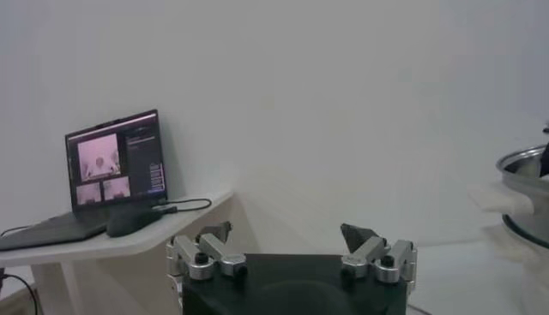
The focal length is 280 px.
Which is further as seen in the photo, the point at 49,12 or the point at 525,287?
the point at 49,12

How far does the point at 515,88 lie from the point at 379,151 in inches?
11.48

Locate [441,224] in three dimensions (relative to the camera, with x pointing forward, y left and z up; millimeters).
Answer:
(629, -372, -148)

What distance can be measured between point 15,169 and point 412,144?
1296mm

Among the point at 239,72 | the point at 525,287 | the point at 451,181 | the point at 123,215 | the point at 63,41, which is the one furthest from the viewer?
the point at 63,41

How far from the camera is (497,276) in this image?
48.0 centimetres

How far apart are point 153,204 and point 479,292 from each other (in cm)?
71.0

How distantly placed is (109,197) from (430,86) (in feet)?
2.967

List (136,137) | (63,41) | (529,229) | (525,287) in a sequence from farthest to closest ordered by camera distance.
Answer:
(63,41) → (136,137) → (525,287) → (529,229)

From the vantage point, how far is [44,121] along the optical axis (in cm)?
94.1

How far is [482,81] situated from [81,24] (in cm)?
109.6

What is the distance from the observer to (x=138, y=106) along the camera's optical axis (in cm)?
83.0

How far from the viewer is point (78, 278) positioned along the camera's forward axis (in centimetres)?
94.9

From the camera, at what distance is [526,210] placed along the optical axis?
30.3 centimetres

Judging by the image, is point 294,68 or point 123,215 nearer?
point 123,215

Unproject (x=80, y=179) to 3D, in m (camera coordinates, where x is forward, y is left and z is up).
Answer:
(0.873, 0.611, -0.064)

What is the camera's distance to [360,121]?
65.9cm

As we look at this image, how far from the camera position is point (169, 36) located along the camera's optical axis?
0.781 metres

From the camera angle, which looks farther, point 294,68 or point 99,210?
point 99,210

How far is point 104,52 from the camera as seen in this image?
847 millimetres

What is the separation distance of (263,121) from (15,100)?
0.911 metres

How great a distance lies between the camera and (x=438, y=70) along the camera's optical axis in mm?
604

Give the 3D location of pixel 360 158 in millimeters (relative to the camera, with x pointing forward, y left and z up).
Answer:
(667, -200, 0)
